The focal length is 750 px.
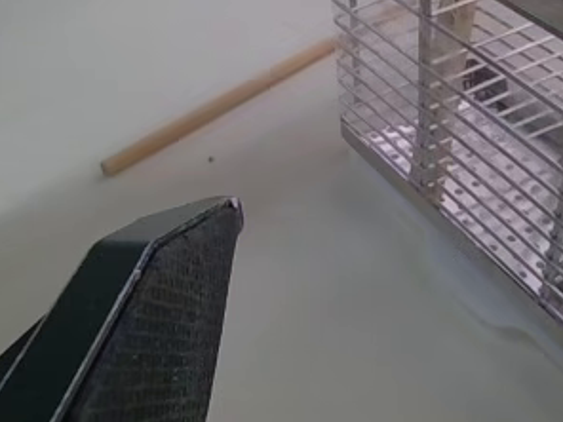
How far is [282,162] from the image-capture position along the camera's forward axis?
359 millimetres

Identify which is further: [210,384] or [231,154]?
[231,154]

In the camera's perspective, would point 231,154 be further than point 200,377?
Yes

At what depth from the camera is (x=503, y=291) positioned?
0.29 metres

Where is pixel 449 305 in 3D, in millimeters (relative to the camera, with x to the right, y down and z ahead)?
(66, 37, 288)

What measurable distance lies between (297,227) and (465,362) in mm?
96

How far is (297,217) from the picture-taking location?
0.33m

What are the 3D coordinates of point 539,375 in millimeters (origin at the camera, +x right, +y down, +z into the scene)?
(92, 59, 261)

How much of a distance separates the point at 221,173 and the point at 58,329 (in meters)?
0.29

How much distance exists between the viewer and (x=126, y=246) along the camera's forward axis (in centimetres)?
8.0

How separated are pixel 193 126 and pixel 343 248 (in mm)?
112

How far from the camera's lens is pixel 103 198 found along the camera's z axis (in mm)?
350

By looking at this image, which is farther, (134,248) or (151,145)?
(151,145)

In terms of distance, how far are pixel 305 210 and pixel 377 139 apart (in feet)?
0.15

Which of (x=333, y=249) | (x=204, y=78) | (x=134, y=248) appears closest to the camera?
(x=134, y=248)

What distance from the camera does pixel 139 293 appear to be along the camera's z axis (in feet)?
0.24

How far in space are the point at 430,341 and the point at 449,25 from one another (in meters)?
0.12

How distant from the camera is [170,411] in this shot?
7.9cm

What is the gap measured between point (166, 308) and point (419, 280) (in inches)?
9.08

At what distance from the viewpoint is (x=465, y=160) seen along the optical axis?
0.29 meters

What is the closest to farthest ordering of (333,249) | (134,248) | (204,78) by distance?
1. (134,248)
2. (333,249)
3. (204,78)

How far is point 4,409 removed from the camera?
6.3 centimetres

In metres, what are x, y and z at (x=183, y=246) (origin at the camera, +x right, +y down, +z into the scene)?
(-0.010, 0.004, 0.085)
